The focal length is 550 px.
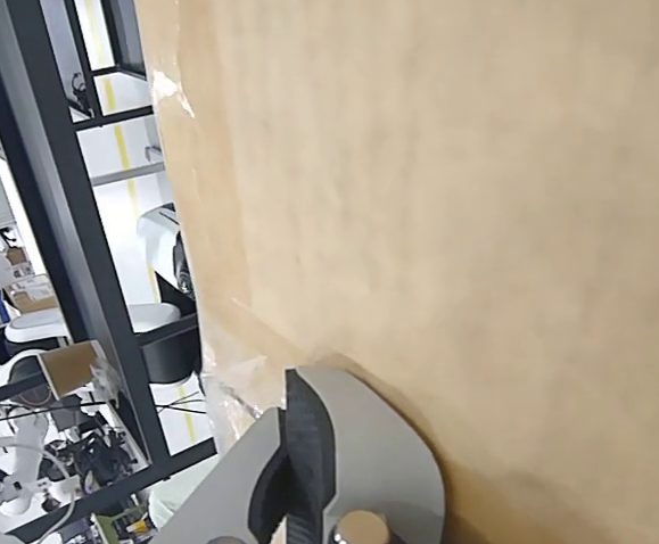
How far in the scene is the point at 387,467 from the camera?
0.284 ft

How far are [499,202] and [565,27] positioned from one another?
20 millimetres

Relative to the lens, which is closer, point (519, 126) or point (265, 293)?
point (519, 126)

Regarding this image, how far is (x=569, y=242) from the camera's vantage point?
0.064 m

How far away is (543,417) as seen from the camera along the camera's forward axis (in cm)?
6.9

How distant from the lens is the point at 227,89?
0.123 m

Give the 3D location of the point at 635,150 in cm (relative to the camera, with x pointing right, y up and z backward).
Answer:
(3.2, 1.2, -6.0)

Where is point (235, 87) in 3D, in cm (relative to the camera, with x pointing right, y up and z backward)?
(-2.0, 3.6, -12.0)

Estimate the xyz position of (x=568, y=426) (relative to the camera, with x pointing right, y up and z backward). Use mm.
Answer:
(29, -19, -65)

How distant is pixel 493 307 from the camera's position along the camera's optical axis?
0.075m

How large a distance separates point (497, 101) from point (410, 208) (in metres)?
0.020

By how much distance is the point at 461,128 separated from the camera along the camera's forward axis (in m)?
0.077

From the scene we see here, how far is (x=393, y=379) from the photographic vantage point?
0.310 ft

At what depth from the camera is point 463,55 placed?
75mm

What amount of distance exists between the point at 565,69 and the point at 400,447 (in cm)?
5.8

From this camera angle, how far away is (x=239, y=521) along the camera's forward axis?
0.088 m

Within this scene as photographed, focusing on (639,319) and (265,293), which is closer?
(639,319)

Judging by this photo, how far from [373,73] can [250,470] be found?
0.071 m

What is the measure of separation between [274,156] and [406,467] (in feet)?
0.217

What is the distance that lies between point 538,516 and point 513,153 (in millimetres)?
49
